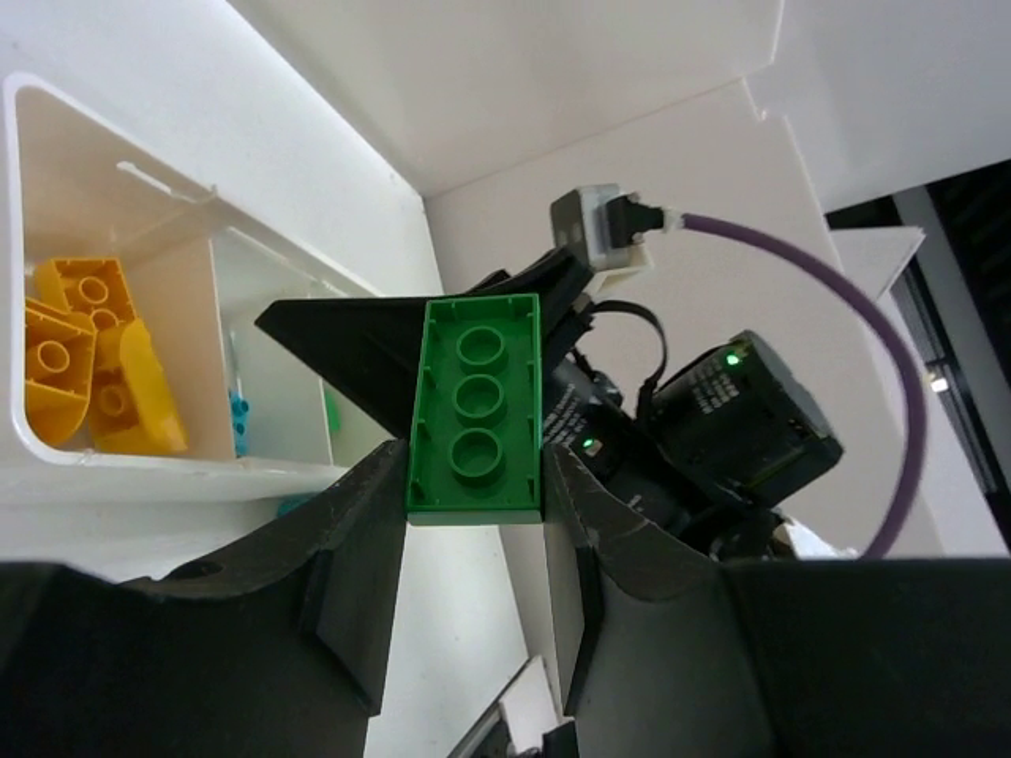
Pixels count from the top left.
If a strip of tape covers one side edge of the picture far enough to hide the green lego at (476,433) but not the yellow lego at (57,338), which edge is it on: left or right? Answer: right
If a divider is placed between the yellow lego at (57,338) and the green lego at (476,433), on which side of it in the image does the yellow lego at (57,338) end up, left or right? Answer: left
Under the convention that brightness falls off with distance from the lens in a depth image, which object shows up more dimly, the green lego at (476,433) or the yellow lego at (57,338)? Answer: the yellow lego
